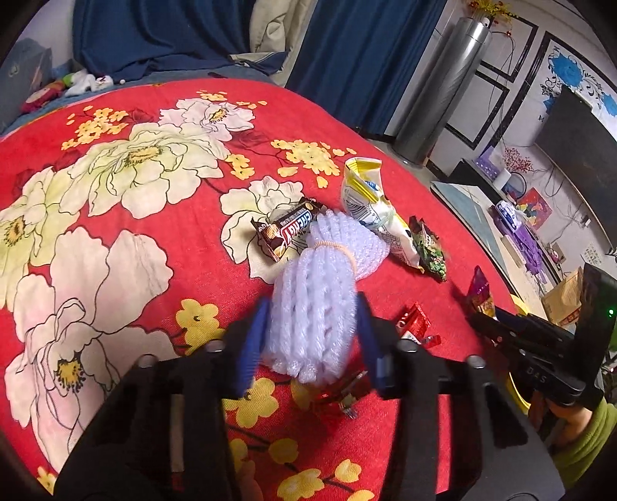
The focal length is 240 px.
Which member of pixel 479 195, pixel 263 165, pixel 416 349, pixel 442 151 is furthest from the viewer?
pixel 442 151

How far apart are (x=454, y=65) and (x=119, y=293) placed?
8.236 feet

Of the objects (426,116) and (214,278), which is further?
(426,116)

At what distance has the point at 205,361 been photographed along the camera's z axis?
0.07 meters

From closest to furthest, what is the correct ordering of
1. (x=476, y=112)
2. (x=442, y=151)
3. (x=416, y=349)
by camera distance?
1. (x=416, y=349)
2. (x=476, y=112)
3. (x=442, y=151)

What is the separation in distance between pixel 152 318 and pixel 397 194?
0.956ft

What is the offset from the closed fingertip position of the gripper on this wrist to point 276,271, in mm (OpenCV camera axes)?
(-20, -18, 21)

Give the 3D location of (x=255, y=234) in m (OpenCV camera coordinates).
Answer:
(-0.037, -0.008, 0.164)

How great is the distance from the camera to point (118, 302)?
0.09 metres

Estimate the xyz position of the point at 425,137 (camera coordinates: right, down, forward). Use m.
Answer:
(1.142, -1.052, 1.941)

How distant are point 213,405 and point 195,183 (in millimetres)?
162

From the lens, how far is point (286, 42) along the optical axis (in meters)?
1.05

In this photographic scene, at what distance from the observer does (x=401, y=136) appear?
209.7cm

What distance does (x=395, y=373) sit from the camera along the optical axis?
0.225 ft

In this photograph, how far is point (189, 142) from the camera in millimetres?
201

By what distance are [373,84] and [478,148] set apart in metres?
1.20

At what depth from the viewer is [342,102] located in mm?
1706

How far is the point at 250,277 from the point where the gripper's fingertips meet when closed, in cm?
4.0

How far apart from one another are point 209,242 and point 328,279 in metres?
0.08

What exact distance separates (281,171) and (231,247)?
115mm

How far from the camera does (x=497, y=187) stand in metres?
1.48

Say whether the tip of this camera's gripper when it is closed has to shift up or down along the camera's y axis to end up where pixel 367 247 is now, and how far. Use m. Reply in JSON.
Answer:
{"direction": "up", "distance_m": 0.033}

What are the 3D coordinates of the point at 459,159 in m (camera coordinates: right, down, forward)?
(1.545, -0.881, 1.962)

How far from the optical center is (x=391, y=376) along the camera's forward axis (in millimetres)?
67

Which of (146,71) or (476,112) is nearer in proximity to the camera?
(146,71)

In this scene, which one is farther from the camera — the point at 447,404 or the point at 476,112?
the point at 476,112

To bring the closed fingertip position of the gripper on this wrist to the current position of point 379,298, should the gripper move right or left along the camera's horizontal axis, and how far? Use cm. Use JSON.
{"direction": "right", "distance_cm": 5.2}
